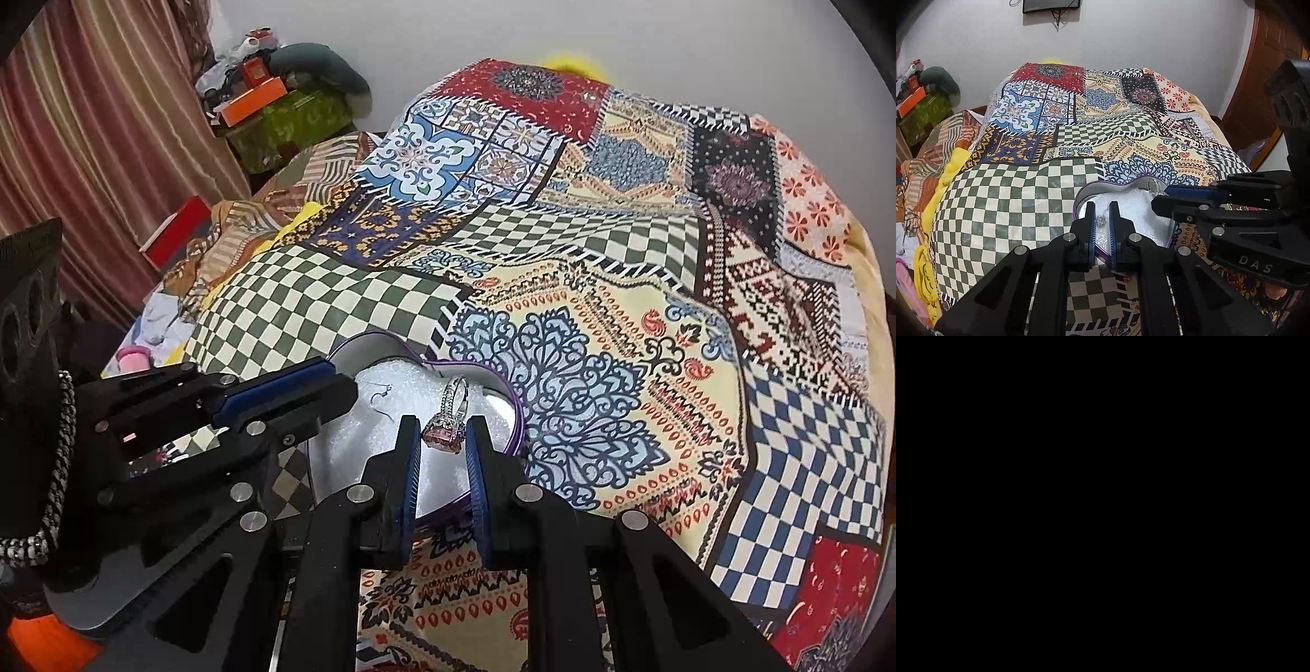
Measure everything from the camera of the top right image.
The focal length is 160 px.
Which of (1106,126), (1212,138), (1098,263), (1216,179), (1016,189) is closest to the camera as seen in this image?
(1098,263)

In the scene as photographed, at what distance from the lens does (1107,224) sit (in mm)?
138

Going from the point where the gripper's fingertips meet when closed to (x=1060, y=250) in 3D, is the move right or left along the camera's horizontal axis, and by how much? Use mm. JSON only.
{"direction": "left", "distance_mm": 21}

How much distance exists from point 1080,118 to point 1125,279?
341mm

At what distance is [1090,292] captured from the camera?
11.4 centimetres

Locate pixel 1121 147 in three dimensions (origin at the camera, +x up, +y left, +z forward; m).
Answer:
(0.028, -0.027, 0.230)

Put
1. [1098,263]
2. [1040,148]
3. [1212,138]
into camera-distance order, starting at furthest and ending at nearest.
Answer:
[1212,138] → [1040,148] → [1098,263]

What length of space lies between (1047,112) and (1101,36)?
40.57 inches

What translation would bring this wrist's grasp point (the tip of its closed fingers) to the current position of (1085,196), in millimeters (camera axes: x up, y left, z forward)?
(6, 17, 21)

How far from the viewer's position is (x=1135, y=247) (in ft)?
0.236

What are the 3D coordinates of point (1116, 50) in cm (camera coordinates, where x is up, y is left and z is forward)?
(93.1, -10.7, 102.6)

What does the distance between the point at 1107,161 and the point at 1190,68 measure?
1.642 meters

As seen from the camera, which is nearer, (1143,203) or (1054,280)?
(1054,280)

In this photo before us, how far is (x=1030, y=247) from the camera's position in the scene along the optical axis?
0.132m

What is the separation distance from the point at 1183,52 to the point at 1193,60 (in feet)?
0.526

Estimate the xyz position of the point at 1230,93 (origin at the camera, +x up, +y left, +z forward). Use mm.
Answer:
(956, -1643, 1402)

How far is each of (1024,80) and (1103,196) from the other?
426 millimetres

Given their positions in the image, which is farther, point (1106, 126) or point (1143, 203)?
point (1106, 126)

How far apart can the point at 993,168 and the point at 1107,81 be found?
0.515 meters

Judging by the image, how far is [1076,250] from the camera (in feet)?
0.238

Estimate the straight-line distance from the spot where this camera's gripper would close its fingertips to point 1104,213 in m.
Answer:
0.018

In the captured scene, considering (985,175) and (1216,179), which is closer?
(985,175)

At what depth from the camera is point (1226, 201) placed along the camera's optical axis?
99 millimetres

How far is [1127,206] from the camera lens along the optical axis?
15.7cm

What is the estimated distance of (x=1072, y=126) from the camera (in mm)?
336

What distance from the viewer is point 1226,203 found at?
10.1 centimetres

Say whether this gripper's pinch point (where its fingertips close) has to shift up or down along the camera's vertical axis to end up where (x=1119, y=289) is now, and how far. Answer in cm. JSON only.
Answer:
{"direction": "down", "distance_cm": 8.3}
